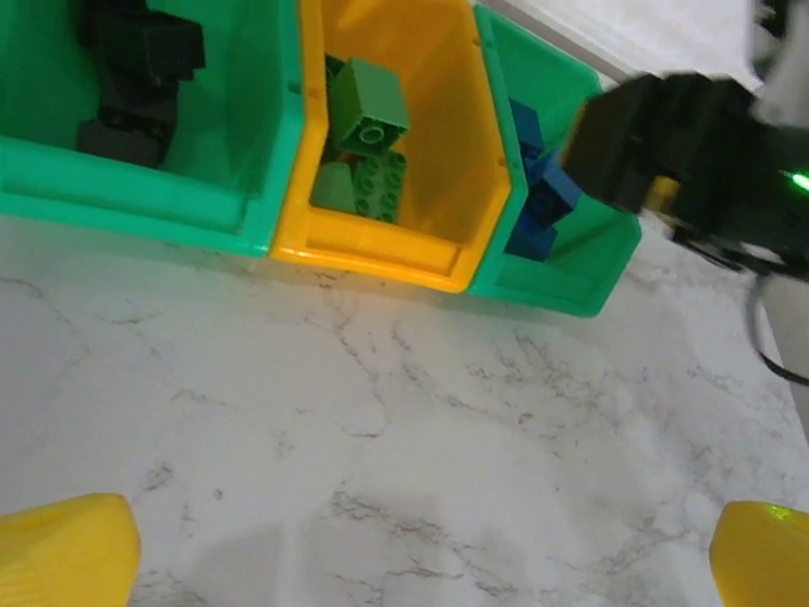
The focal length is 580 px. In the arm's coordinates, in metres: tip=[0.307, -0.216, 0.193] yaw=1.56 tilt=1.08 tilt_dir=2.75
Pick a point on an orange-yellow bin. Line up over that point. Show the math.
Orange-yellow bin: at (393, 257)
Where the gripper would land: (163, 575)
Error right in the image ≈ 0.075 m
Error up in the image ≈ 0.161 m
Image right, in the arm's axes = (cos(yaw), sin(yaw)) = (cos(1.56), sin(1.56)) = (0.011, 1.000)
Image up, in the arm's axes = (-sin(yaw), cos(yaw)) = (-1.000, 0.011)
Move = error right * image right + error up * image up = 0.075 * (0.011, 1.000) + 0.161 * (-1.000, 0.011) = (-0.160, 0.077) m
New position = tip + move = (0.307, -0.216) + (-0.160, 0.077) = (0.147, -0.139) m
Distance to move = sqrt((-0.160)^2 + 0.077^2) = 0.178 m
Lined up to begin with (within 0.02 m)? 0.178 >= 0.02, so no
